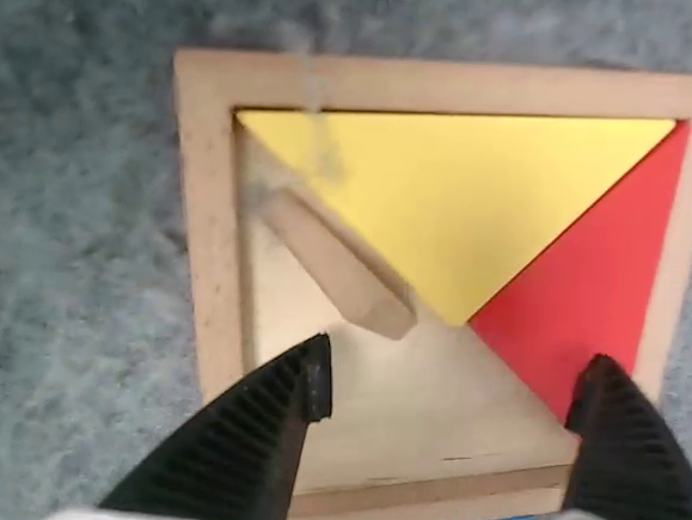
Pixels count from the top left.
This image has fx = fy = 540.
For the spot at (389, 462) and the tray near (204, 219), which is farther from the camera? The farther one is the spot at (389, 462).
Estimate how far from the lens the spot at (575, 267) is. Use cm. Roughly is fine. The camera is 13 centimetres from the spot at (575, 267).
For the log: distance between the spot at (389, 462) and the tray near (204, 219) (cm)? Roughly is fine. It's about 8 centimetres.
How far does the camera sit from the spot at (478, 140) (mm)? I'd say 116 millimetres.
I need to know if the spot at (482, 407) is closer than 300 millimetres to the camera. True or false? true
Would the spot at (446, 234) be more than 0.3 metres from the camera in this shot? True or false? false
